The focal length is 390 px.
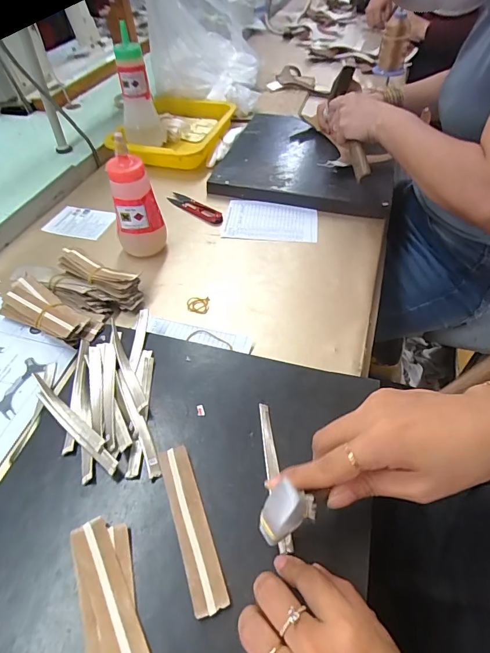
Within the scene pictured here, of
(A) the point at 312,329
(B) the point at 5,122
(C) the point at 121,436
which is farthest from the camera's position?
(B) the point at 5,122

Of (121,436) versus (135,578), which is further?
(121,436)

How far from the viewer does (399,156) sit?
1.640 feet

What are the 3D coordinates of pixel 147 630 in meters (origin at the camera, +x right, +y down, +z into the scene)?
(-0.066, 0.204, 0.265)

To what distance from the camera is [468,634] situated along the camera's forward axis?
12.51 inches

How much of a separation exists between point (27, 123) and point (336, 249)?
723 millimetres

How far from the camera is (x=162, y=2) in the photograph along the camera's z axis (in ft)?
2.588

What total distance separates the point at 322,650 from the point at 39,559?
21.3cm

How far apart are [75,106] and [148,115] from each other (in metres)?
0.266

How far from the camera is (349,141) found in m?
0.590

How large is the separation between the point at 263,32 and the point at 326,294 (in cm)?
125.0

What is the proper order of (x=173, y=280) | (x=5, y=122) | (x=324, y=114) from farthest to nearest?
(x=5, y=122), (x=324, y=114), (x=173, y=280)

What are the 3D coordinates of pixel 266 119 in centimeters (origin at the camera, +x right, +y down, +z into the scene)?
(4.5, -42.5, 80.9)

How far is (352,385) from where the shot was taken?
1.280 ft

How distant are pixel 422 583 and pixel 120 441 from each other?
0.331 meters

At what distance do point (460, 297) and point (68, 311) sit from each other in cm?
61.3

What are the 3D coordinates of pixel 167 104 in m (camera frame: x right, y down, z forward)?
(-0.174, -0.498, 0.884)

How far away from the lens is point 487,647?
30.5 centimetres

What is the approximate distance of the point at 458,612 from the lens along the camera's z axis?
329 mm

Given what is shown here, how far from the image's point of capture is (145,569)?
289mm

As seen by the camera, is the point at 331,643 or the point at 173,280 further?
the point at 173,280

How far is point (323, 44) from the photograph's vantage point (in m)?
1.177

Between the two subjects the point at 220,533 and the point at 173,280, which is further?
the point at 173,280
